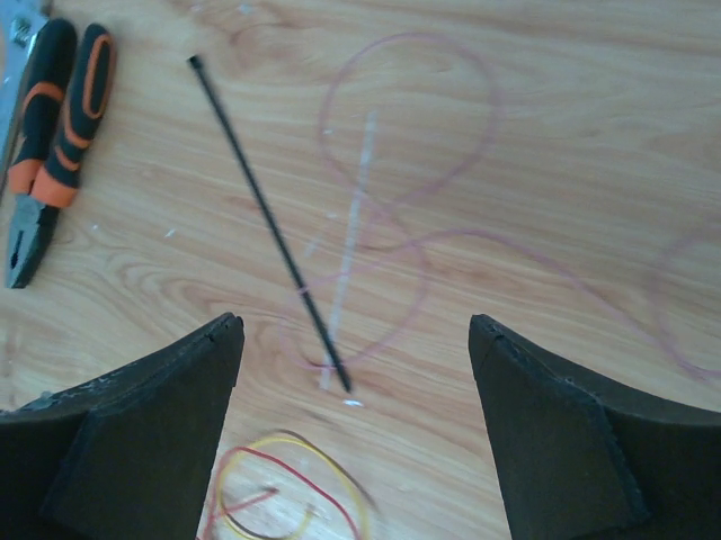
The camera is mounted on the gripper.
the white scratch at (366, 154) lateral position vs fingertips (centimeters; count left as positive)	-1.2
gripper advance to level with the white scratch at (366, 154) (centimeters)	14.0
the pliers at (61, 123) distance from fingertips (centimeters)	31.1
